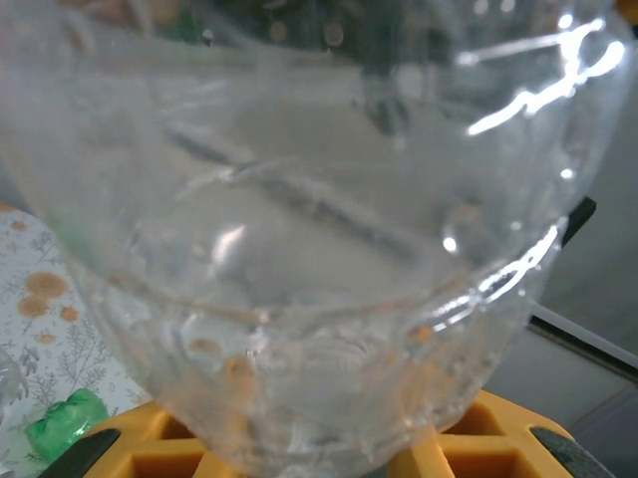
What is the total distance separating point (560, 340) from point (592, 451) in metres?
0.406

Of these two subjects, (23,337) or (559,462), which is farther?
(23,337)

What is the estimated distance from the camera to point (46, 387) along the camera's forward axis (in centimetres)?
40.5

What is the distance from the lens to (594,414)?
1060 millimetres

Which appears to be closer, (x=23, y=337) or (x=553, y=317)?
(x=23, y=337)

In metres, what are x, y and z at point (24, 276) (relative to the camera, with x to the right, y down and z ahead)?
(-0.370, 0.047, 0.496)

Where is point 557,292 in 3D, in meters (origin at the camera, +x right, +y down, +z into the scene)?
(0.535, 0.117, 0.857)

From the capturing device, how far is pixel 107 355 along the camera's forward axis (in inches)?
18.53

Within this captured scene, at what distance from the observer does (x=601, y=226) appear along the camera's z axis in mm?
769

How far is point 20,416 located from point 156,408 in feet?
1.369

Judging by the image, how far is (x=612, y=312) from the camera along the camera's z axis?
2.925 ft

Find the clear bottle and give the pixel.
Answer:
[310, 228]

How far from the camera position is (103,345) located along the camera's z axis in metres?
0.479

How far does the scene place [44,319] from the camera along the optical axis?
0.464 metres

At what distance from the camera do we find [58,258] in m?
0.547

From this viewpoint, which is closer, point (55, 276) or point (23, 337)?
point (23, 337)

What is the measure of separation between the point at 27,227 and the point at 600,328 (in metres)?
1.171
